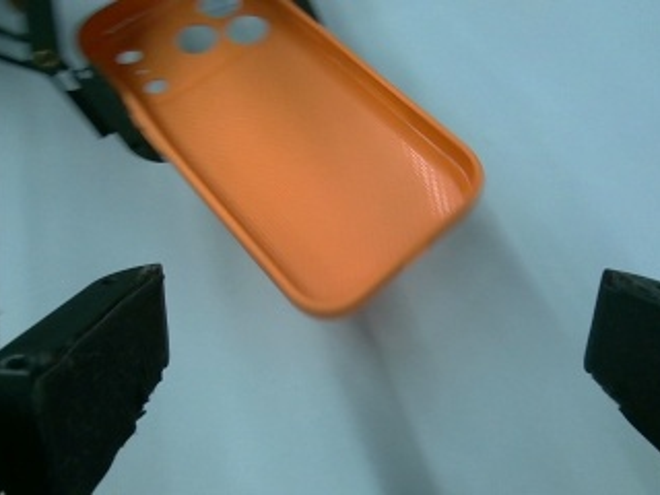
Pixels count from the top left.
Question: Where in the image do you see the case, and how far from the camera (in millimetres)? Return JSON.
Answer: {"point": [298, 155], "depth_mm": 165}

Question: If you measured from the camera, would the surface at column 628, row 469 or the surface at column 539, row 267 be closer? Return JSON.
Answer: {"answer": "surface at column 628, row 469"}

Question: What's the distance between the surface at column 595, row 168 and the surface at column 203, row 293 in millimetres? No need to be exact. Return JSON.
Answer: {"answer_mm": 201}

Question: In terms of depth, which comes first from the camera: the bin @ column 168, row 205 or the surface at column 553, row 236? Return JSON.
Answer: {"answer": null}

